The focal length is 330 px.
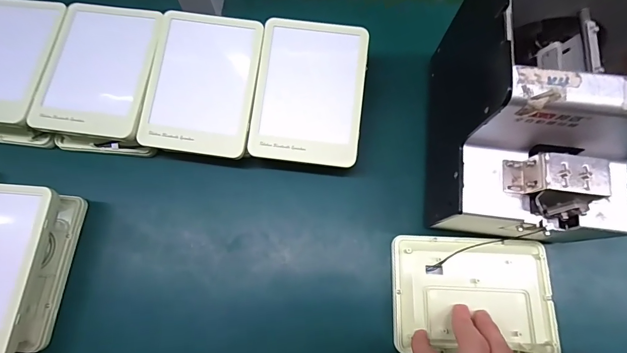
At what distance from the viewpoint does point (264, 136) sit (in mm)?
302

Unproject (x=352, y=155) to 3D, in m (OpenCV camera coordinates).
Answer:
(0.035, -0.019, 0.300)

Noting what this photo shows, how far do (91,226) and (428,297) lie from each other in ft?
1.04

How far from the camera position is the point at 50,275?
277 mm

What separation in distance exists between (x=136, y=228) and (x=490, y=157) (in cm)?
31.5

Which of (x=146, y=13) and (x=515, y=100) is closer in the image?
(x=515, y=100)

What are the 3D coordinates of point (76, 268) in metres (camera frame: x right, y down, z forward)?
(-0.218, 0.085, 0.301)

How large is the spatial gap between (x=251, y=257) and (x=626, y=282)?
0.34 metres

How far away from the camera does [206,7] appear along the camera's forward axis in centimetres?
36.1

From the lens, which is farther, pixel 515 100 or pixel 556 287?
pixel 556 287

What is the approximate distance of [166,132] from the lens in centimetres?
30.1

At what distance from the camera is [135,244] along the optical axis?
0.31 m

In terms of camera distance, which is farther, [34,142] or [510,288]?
[34,142]

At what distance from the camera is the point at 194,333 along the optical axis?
276 millimetres

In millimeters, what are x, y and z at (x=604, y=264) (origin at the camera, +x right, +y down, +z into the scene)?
(270, 81, 307)

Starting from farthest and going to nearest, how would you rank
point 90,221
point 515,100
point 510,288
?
point 90,221, point 510,288, point 515,100

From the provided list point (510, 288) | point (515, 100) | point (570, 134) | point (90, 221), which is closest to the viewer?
point (515, 100)

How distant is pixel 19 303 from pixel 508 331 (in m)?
0.39

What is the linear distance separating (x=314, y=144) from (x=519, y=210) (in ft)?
0.56

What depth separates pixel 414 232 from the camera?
12.18 inches

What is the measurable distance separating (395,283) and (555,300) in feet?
0.45

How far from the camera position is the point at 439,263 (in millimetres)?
285

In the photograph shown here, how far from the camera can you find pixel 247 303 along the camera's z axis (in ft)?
0.96
